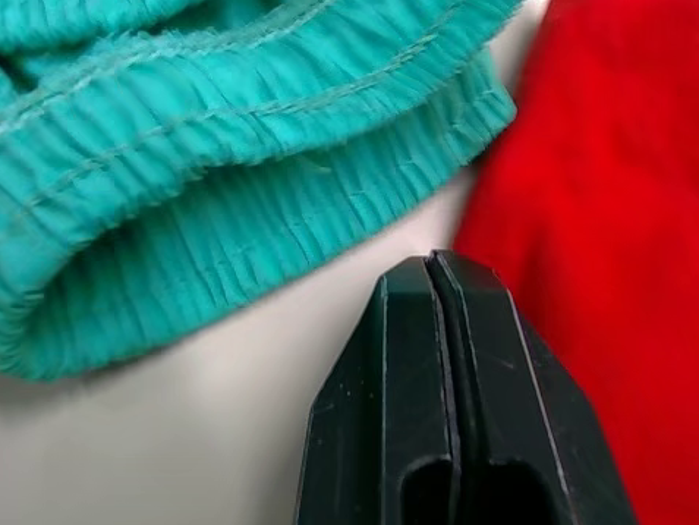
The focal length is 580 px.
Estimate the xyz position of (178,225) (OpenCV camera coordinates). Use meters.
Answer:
(-0.025, -0.006, 0.086)

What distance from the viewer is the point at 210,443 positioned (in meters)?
0.090

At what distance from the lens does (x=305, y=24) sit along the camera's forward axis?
0.291 ft

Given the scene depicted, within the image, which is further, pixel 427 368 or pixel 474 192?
pixel 474 192

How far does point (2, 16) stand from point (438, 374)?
83 mm

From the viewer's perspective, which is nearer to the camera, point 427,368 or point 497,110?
point 427,368

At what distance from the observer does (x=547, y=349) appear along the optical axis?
0.066 meters

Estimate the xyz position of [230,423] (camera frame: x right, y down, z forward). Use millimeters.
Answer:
(-18, 25, 91)

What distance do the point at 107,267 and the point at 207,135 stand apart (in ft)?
0.084

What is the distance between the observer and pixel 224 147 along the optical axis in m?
0.072

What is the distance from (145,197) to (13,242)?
0.015 meters

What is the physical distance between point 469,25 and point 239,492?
0.262 feet

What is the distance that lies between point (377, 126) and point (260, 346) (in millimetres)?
41

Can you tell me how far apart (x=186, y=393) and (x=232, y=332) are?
0.012 metres

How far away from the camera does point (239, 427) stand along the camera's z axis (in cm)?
9.1

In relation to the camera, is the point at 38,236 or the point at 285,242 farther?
the point at 285,242

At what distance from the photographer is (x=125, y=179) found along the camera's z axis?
69 millimetres

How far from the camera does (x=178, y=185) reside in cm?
7.2

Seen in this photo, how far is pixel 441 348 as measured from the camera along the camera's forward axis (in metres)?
0.066

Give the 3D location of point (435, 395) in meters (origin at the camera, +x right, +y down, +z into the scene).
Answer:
(0.009, 0.014, 0.060)

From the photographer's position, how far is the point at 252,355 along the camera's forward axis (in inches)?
3.82
